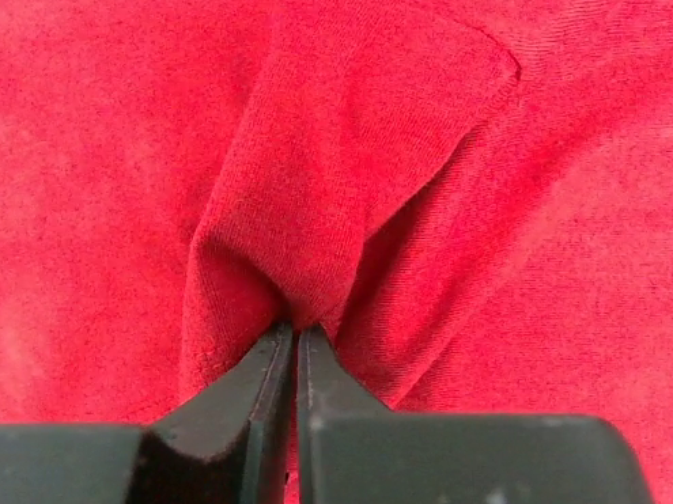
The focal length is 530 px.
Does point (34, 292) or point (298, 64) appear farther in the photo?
point (34, 292)

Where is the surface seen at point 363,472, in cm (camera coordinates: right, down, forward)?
(0.2, 1.3, 3.2)

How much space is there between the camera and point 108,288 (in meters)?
0.16

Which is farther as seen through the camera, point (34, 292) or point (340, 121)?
point (34, 292)

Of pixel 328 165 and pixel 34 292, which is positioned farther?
pixel 34 292

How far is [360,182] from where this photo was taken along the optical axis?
0.14 metres

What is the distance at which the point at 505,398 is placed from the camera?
0.15 metres

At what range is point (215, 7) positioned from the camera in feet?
0.45

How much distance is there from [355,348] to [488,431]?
0.374 ft

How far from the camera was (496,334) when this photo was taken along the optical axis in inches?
5.78

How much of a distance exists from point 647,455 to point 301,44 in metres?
0.14

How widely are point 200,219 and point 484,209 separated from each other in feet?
0.25

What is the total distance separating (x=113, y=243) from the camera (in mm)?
158

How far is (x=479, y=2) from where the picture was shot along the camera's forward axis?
0.13m

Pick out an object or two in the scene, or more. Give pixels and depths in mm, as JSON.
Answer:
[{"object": "t-shirt", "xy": [530, 216], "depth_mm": 137}, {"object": "shirt", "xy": [491, 216], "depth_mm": 139}]

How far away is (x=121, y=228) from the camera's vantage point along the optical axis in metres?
0.16

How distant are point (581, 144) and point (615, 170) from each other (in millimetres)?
11

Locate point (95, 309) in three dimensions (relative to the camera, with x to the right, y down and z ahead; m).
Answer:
(-0.075, 0.018, 0.162)
